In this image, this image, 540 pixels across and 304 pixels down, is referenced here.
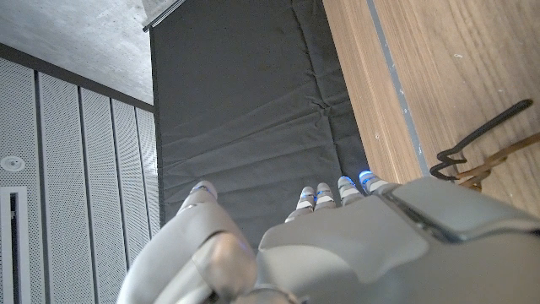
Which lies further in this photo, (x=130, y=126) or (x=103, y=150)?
(x=130, y=126)

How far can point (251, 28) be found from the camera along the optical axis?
2.495 feet

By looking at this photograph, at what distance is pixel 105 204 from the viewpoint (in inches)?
48.76

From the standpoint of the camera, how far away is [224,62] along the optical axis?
2.629 feet

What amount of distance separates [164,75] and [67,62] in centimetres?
77.7

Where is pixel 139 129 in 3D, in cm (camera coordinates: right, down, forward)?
(-112.9, -25.1, 160.8)

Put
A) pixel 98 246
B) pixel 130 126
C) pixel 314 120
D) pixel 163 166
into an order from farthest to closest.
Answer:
pixel 130 126, pixel 98 246, pixel 163 166, pixel 314 120

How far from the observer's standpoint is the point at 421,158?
0.236m

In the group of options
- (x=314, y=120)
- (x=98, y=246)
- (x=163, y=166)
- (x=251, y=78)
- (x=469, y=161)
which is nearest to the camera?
(x=469, y=161)

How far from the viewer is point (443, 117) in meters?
0.181

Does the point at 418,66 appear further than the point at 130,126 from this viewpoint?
No

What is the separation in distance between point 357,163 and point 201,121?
2.092ft

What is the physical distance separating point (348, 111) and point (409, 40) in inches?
15.54

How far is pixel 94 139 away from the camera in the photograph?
127.4 centimetres

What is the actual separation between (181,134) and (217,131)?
0.617 ft

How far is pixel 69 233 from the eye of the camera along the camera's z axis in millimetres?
1045

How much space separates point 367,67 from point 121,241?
1.649m

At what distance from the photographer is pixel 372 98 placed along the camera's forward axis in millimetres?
353

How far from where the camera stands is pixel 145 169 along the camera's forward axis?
5.165 ft

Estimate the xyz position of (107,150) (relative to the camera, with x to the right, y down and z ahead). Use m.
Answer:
(-1.165, -0.070, 1.333)

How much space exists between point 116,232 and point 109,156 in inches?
19.35

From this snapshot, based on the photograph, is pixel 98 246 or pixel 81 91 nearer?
pixel 98 246

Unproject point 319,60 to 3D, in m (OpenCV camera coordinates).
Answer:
(0.165, -0.315, 0.636)
